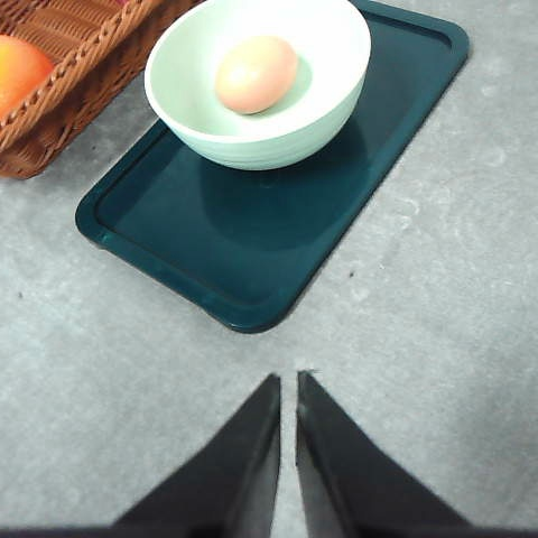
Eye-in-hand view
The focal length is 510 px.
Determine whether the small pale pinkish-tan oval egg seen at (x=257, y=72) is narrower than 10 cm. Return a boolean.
true
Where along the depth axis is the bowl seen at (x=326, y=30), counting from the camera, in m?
0.324 m
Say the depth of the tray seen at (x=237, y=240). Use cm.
30.7 cm
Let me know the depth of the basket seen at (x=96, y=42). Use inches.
12.6 in
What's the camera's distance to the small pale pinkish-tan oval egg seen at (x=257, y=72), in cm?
32.2 cm
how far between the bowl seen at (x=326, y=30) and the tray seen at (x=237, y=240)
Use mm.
146 mm
